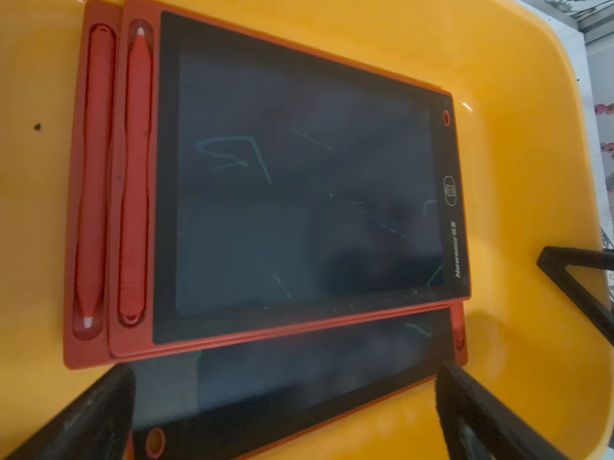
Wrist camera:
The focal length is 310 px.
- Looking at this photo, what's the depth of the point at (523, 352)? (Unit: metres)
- approx. 0.241 m
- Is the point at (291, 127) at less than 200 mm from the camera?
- yep
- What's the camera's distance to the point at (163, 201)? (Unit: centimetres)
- approx. 12.7 cm
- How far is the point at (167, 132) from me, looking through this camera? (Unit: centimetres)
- approx. 12.8 cm
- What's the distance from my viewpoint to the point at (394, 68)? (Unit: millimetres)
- approx. 210 mm
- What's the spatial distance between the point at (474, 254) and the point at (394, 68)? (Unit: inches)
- approx. 5.8 in
